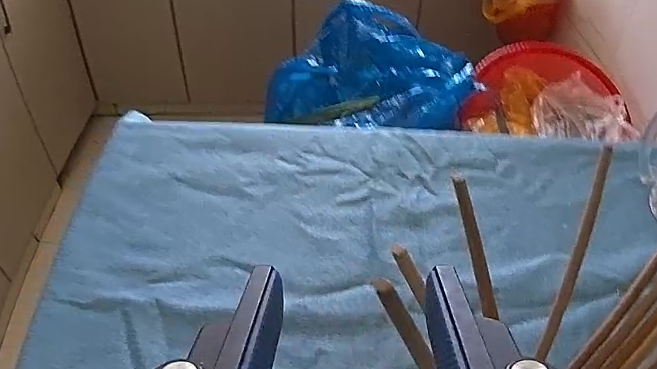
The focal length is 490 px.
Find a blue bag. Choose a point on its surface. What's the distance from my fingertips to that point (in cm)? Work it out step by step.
Where the fingertips would meet: at (354, 281), depth ~ 13.1 cm
Blue bag: at (369, 70), depth ~ 82.3 cm
Ahead = object depth - fingertip depth = 82.3 - 13.1 = 69.2 cm
Right of the fingertips ~ 2.5 cm
Down from the fingertips ~ -17.7 cm
Straight-line distance = sqrt(ahead**2 + right**2 + down**2) = sqrt(69.2**2 + 2.5**2 + (-17.7)**2) = 71.5 cm
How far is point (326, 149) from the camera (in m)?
0.49
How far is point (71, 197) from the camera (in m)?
1.32
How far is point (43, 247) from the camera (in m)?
1.17
